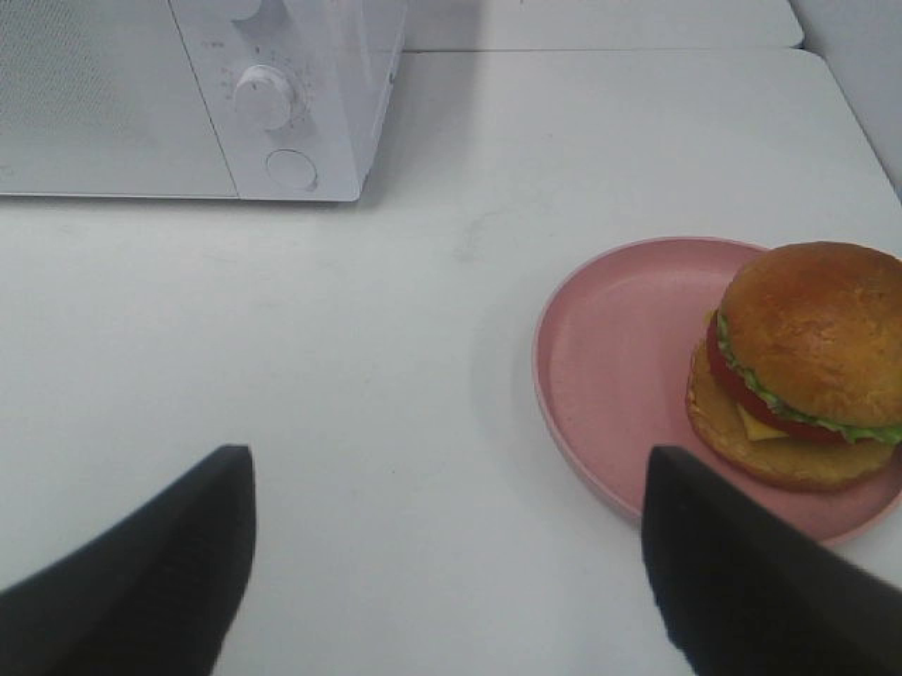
Moving straight along its axis, the tool tip reaches the level of the burger at (794, 395) after 17.9 centimeters.
Out of the pink plate at (622, 327) and the round button at (289, 168), the TCP is closer to the pink plate.
Getting the TCP in line with the round control at (264, 92) takes 10.9 centimeters to the left and 4.3 centimeters up.
Compared with the jaws, the burger at (794, 395) is off to the right.
